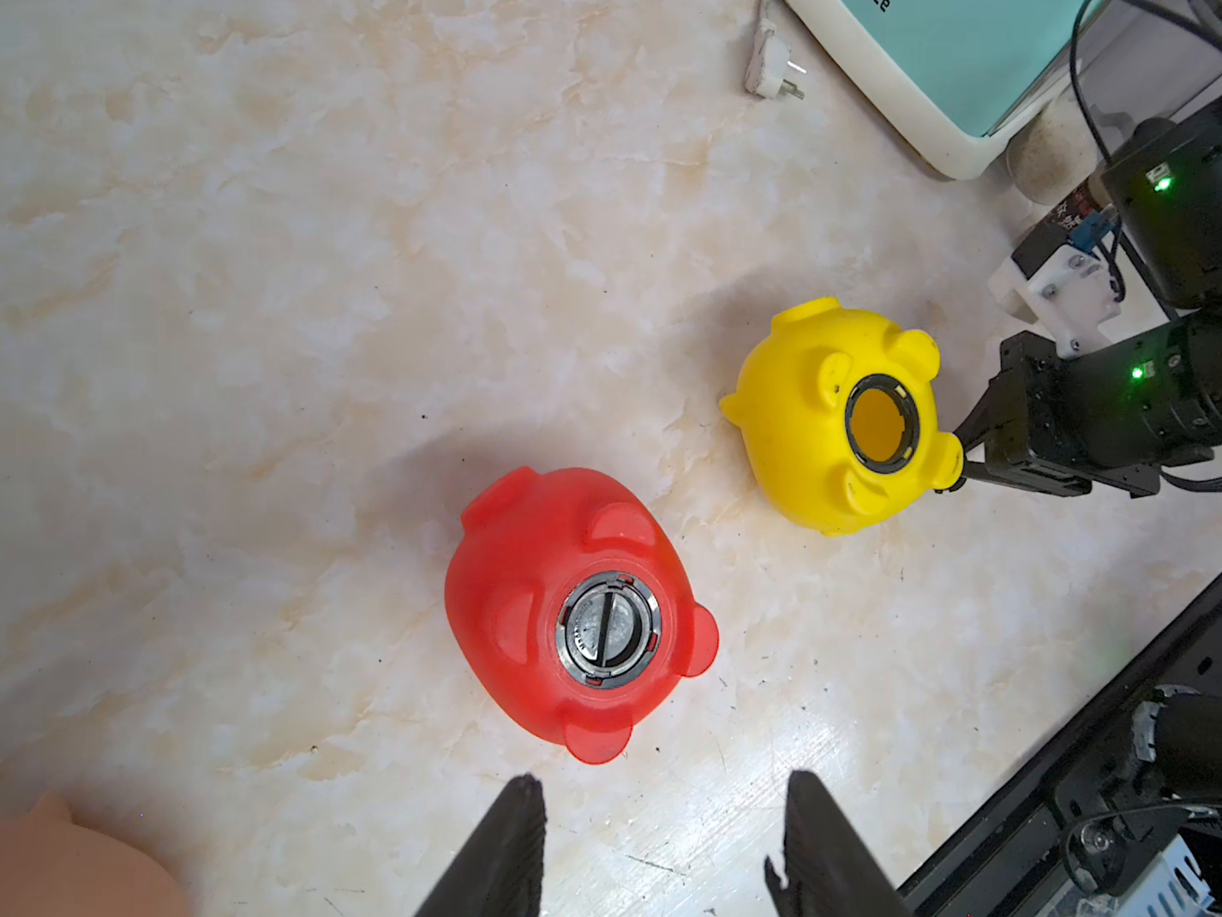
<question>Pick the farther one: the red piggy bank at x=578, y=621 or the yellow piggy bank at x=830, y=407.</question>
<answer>the yellow piggy bank</answer>
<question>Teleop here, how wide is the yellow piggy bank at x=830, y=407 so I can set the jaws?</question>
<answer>roughly 10.5 centimeters</answer>
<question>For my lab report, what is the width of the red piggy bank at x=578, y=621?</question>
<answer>roughly 11.4 centimeters</answer>
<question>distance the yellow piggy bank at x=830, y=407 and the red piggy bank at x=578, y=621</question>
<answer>roughly 14.7 centimeters</answer>
